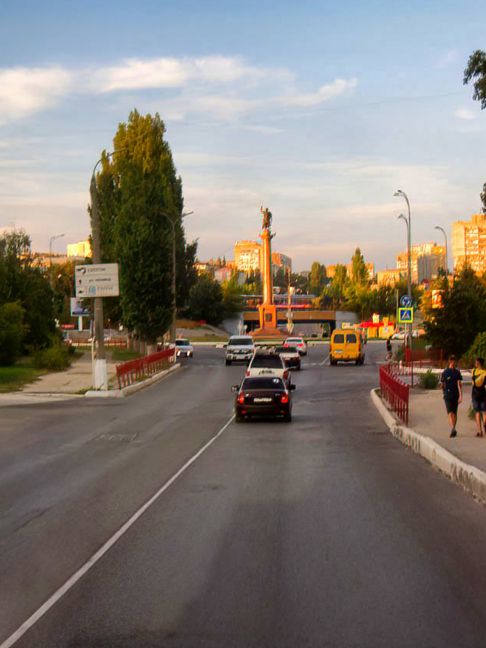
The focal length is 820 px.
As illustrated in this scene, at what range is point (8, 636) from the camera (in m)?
5.95

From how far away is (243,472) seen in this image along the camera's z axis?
14252 mm

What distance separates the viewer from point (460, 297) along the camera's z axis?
1758 inches

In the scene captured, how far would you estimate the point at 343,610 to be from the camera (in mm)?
6483

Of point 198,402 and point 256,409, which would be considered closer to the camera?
point 256,409

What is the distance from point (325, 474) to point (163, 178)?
45349 mm

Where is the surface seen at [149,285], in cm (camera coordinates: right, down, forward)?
(-567, -236, 4967)

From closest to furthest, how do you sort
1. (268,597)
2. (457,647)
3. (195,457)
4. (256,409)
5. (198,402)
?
(457,647), (268,597), (195,457), (256,409), (198,402)

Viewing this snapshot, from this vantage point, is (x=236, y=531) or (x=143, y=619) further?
(x=236, y=531)

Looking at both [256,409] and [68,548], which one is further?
[256,409]

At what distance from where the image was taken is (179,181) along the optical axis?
6234 cm

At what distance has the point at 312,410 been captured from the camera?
27304 mm

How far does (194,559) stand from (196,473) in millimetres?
5998

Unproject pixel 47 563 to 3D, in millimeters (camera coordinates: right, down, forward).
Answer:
(-1936, 2366, 8075)

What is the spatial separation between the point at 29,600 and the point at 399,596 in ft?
10.2

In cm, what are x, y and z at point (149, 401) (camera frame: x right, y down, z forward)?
(-344, 285, 2997)

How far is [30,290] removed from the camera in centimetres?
5421

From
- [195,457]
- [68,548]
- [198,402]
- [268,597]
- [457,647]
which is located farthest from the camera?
[198,402]

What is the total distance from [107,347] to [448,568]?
2449 inches

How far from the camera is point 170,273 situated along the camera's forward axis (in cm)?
5039

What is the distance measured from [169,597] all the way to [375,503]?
5.08 meters

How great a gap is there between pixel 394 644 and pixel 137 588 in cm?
242

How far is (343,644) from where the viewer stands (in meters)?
5.72
